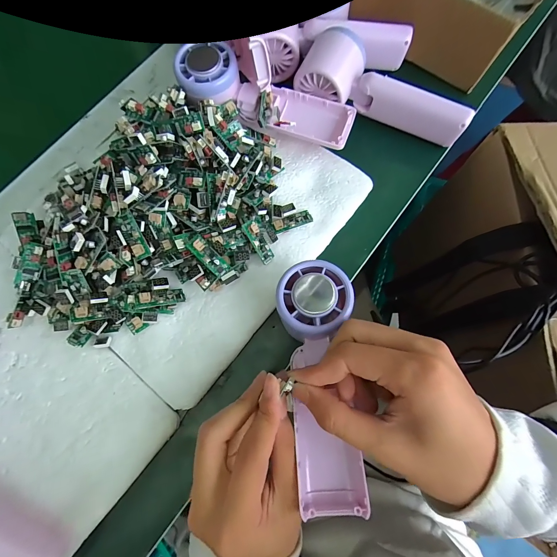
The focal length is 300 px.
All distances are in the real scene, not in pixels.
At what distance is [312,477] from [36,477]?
210 millimetres

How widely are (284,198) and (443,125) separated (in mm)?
166

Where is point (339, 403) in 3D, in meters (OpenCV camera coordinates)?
(0.036, 0.075, 0.178)

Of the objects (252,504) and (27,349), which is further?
(27,349)

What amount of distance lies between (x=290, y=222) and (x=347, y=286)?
89 millimetres

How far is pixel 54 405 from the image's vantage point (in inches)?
9.46

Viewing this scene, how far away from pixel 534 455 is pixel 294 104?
31.8 cm

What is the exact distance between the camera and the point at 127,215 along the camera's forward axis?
9.13 inches

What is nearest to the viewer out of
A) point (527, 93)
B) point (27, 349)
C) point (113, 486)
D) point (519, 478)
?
point (519, 478)

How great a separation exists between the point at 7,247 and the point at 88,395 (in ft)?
0.537

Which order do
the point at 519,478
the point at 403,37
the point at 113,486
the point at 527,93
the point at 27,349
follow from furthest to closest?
the point at 527,93, the point at 403,37, the point at 27,349, the point at 113,486, the point at 519,478

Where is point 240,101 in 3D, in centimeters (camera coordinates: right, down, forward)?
(-3.6, -16.4, 27.4)

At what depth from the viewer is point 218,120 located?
10.08 inches

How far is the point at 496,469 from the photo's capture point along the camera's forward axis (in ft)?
0.506

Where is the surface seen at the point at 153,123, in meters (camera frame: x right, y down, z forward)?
(-0.106, -0.131, 0.251)

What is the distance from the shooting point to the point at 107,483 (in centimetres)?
22.5

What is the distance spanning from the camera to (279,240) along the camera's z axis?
0.889ft

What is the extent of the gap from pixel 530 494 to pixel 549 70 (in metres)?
0.784

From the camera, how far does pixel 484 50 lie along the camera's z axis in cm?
27.4

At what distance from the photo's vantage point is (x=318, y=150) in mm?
294

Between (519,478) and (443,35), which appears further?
(443,35)

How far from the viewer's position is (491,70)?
315 millimetres

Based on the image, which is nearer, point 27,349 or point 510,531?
point 510,531
